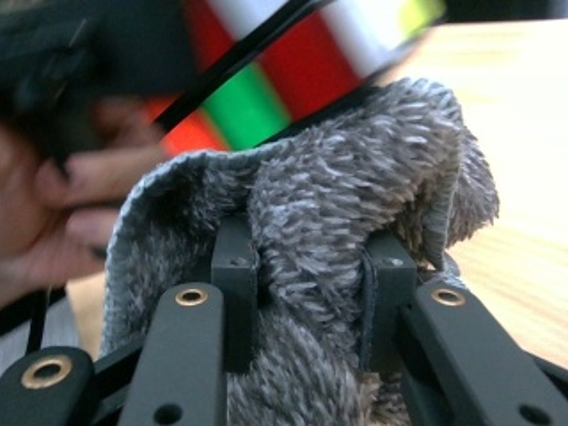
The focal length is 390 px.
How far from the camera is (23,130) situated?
0.435ft

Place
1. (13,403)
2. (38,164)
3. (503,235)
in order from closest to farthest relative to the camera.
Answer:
(13,403)
(38,164)
(503,235)

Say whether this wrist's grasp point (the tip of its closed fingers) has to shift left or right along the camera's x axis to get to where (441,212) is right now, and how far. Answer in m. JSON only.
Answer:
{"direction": "right", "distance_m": 0.034}

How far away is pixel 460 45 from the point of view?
0.48 m

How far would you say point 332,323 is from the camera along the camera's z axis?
0.258 ft

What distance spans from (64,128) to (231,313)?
11.1 centimetres

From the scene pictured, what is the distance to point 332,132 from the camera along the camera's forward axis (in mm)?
83

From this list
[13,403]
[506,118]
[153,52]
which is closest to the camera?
[13,403]

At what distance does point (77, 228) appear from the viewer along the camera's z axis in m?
0.16

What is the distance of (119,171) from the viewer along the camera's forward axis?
0.15 m

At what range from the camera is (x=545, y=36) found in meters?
0.43

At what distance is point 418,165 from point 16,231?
0.552 feet

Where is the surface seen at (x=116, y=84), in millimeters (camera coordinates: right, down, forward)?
(-35, -27, 79)

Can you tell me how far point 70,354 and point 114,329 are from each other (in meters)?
0.03

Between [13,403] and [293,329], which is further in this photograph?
[293,329]

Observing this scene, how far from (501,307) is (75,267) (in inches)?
8.34

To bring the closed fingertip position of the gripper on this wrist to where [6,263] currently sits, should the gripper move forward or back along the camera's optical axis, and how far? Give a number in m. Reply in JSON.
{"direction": "forward", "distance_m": 0.070}

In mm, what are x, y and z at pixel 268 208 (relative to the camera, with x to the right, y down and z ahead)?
(-3, -1, 82)

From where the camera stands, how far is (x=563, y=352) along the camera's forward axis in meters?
0.17

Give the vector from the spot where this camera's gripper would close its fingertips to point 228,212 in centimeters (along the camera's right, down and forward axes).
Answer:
(-1.7, -0.7, -2.1)

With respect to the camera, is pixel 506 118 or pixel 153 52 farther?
pixel 506 118

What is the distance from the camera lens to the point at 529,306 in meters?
0.19

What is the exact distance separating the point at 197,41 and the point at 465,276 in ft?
0.63

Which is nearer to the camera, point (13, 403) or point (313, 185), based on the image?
point (13, 403)

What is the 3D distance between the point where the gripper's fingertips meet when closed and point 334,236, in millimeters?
34

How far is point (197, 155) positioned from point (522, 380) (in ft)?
0.23

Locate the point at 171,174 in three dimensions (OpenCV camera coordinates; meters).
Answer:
(-0.026, -0.009, 0.086)
